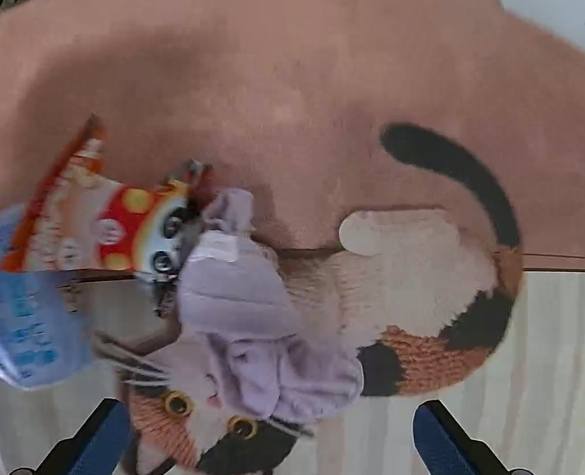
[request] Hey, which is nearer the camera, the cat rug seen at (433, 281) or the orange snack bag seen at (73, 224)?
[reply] the orange snack bag
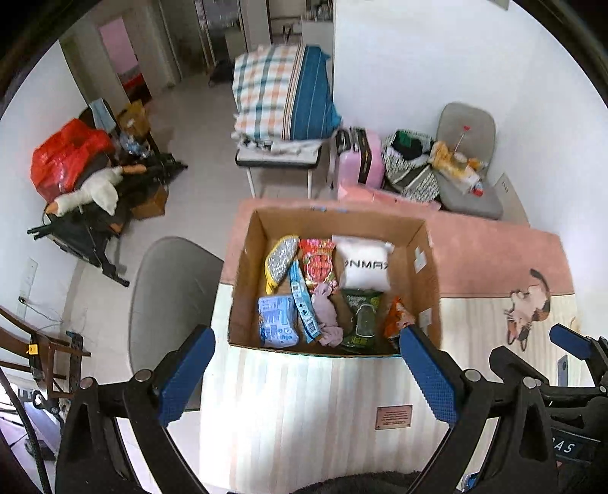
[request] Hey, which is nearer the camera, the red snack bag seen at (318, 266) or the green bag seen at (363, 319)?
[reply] the green bag
